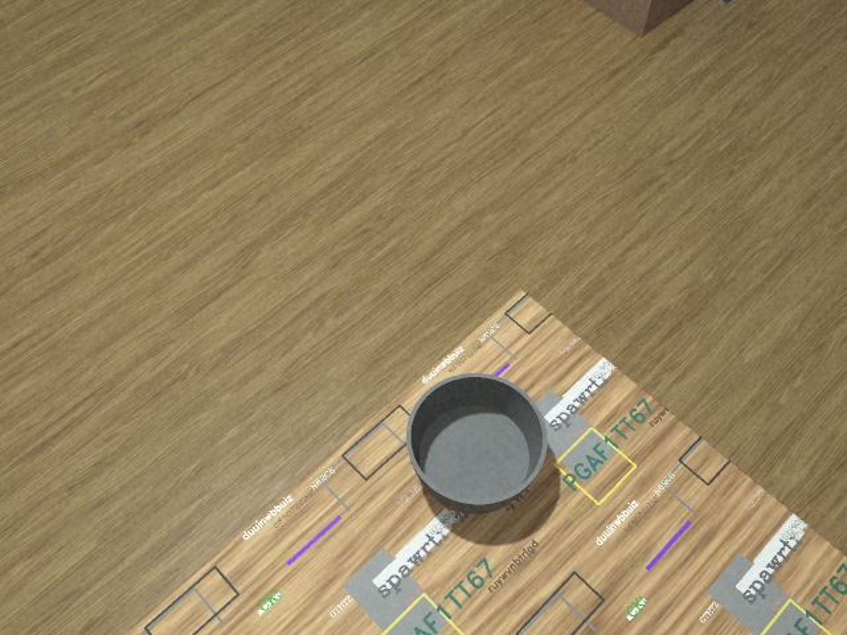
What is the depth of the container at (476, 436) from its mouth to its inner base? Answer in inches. 1.4 in
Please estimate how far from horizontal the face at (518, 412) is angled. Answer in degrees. 80°
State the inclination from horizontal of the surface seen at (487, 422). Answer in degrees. 0°
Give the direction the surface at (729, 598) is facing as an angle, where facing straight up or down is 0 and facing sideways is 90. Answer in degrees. 0°
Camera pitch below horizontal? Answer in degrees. 60°
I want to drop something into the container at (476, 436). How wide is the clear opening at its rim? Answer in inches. 3.6 in
